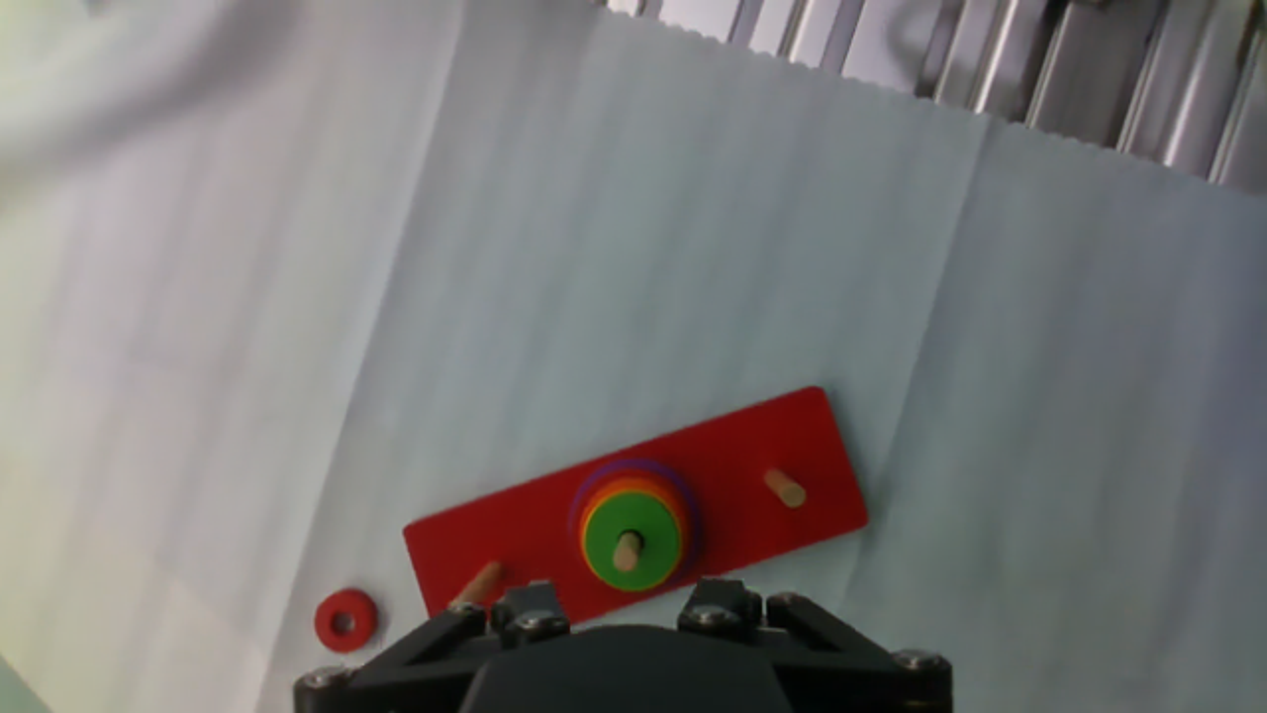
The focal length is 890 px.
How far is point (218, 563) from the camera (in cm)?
37.2
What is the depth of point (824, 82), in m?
0.372
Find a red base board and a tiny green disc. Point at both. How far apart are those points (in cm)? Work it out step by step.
Red base board: pixel (507, 527), depth ≈ 35.8 cm
Tiny green disc: pixel (630, 511), depth ≈ 32.4 cm
Difference across the image ≈ 5.1 cm
Depth difference = 35.8 − 32.4 = 3.4 cm
Straight-line distance = √(difference across the image² + depth difference²) = √(5.1² + 3.4²) = 6.1 cm
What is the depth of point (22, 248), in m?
0.376
